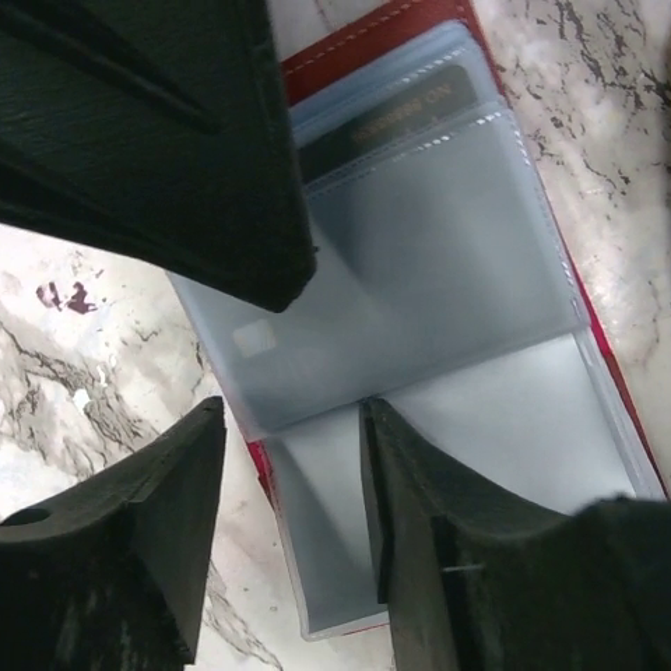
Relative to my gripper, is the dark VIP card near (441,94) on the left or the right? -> Right
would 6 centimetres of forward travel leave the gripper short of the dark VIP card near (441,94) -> No
